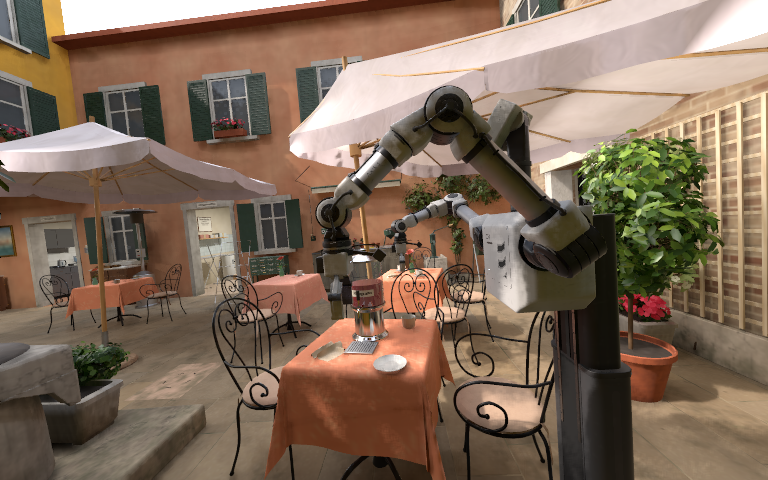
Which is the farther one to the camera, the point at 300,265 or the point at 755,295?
the point at 300,265

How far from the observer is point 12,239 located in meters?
6.888

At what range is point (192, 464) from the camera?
1.674m

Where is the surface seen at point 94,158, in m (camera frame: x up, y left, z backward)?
(0.691, 2.455, -2.307)

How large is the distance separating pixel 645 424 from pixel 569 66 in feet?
7.032

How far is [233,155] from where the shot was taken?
649.0 centimetres

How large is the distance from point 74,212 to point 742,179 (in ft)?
37.485

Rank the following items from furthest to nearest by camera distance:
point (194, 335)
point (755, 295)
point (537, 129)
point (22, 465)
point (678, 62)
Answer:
1. point (194, 335)
2. point (537, 129)
3. point (755, 295)
4. point (678, 62)
5. point (22, 465)

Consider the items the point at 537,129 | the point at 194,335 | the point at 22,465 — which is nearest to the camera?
the point at 22,465

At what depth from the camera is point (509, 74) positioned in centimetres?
136.8

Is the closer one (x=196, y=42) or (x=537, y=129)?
(x=537, y=129)

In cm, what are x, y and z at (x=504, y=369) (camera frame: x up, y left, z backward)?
(-115.6, -107.6, -242.8)

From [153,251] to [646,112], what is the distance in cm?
931.3

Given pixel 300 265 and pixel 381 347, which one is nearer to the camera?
pixel 381 347

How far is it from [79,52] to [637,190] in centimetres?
1098.2

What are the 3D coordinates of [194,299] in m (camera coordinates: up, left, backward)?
(-1.398, 4.454, -6.392)

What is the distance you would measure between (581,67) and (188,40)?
848.8cm

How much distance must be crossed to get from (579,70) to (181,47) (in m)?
8.545

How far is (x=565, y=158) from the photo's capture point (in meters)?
3.984

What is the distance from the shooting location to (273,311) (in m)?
3.190

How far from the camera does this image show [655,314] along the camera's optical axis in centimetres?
233.8

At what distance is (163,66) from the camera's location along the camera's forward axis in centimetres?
645.8

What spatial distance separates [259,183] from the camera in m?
4.068
